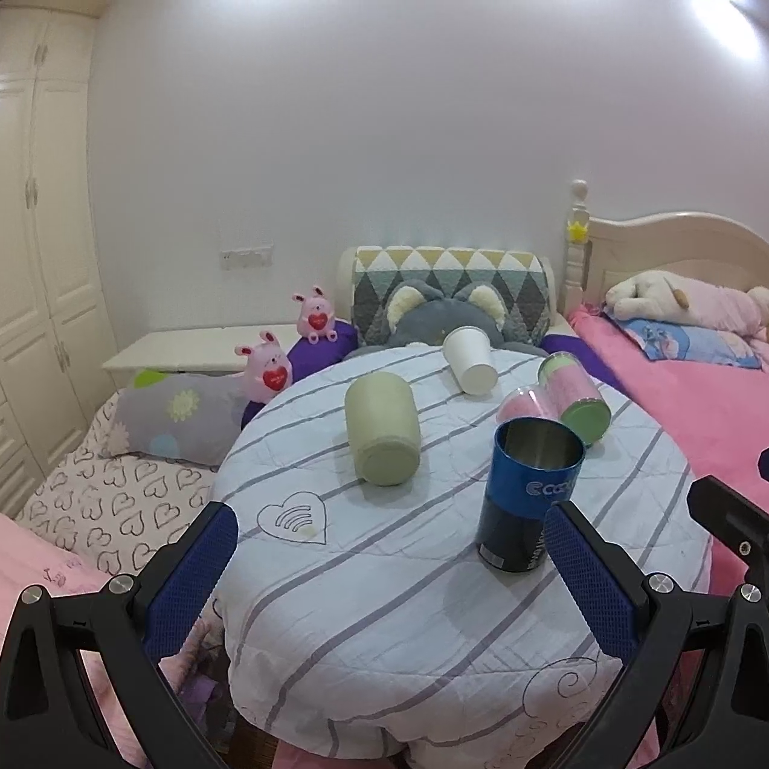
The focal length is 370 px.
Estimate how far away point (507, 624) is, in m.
0.217
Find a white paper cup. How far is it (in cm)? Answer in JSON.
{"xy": [468, 345], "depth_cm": 50.7}
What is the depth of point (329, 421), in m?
0.448
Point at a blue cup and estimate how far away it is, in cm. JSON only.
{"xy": [515, 546], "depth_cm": 24.2}
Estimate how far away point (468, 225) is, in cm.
120.5
